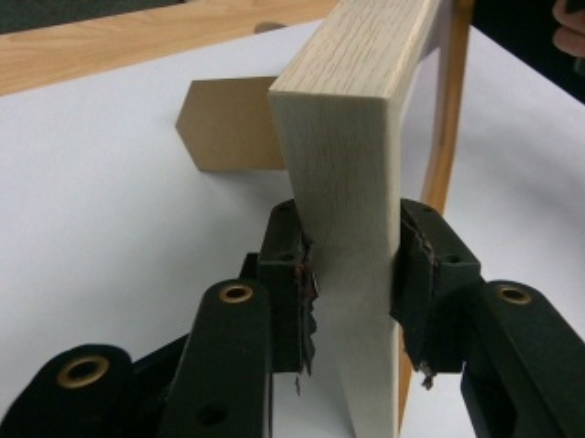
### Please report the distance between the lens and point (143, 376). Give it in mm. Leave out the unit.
64

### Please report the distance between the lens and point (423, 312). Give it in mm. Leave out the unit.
78

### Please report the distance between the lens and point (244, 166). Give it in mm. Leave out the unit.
263

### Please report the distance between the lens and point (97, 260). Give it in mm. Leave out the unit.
229

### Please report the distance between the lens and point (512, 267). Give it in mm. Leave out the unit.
291

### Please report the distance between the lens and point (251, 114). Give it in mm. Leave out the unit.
246

